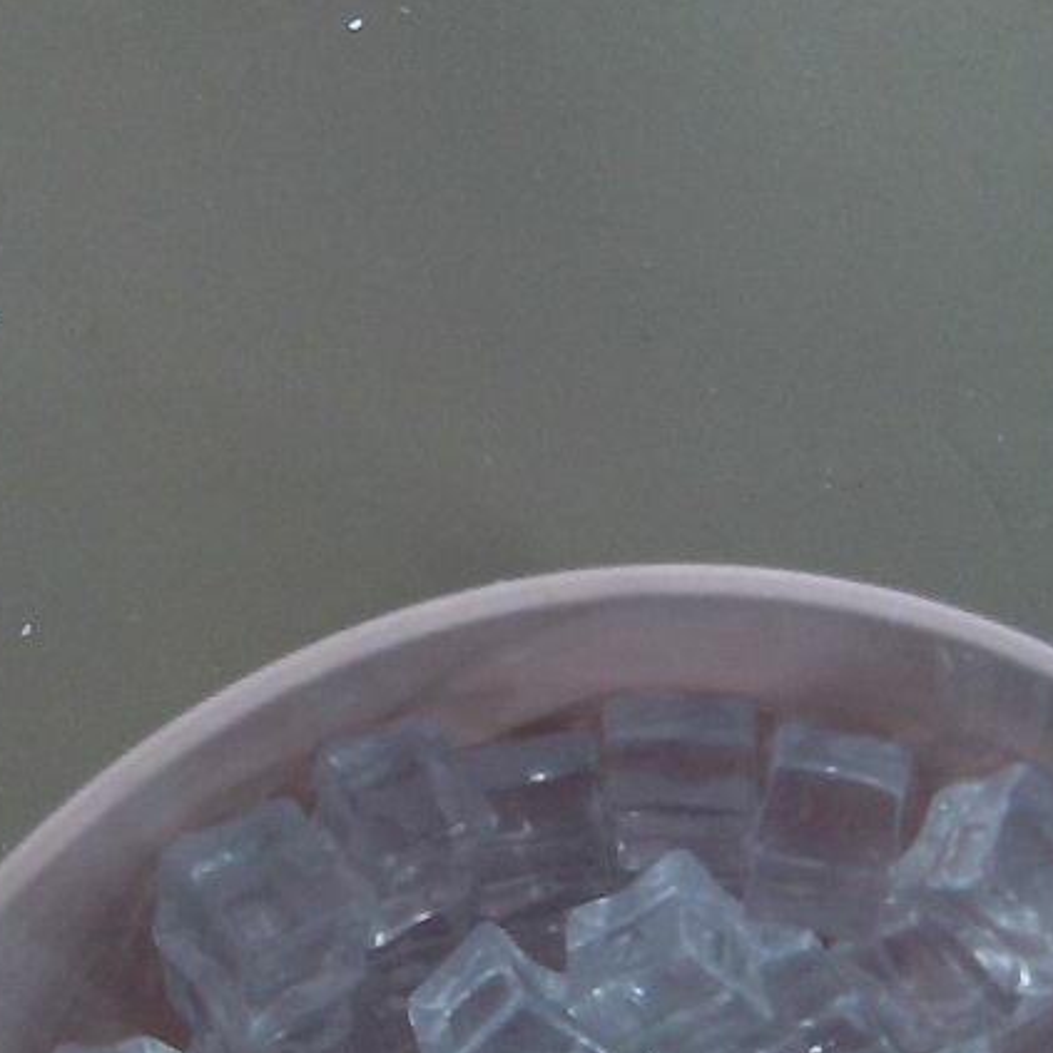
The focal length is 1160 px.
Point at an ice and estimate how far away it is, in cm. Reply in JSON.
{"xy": [825, 840], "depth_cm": 17.1}
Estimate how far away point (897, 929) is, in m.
0.169
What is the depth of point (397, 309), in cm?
22.9
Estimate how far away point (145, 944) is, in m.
0.164
